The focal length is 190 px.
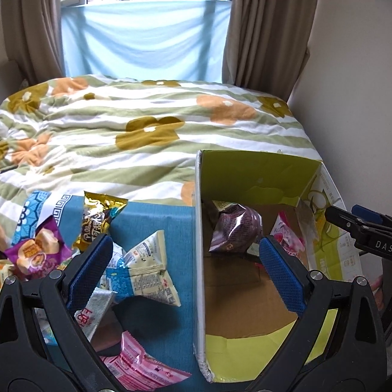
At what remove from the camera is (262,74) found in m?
1.04

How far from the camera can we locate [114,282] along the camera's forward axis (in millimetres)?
200

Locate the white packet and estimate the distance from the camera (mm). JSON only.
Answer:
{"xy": [151, 265], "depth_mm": 222}

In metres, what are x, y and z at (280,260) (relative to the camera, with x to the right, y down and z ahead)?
(0.044, 0.034, 0.086)

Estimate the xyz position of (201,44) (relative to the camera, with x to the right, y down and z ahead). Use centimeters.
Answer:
(5.6, -103.0, 96.2)

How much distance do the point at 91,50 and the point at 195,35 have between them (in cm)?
76.0

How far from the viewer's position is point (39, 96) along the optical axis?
662mm

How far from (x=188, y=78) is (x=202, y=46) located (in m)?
0.27

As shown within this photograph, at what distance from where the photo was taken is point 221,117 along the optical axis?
78.4 centimetres

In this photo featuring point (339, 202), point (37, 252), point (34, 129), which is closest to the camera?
point (37, 252)

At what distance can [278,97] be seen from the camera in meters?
1.13

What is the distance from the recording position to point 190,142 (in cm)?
67.6

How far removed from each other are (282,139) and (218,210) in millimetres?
677

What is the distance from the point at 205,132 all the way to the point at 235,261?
56.6cm

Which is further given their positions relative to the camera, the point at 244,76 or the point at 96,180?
the point at 244,76

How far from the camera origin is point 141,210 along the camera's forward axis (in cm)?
34.5

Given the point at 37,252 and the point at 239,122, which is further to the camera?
the point at 239,122

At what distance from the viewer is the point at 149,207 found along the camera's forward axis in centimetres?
35.5
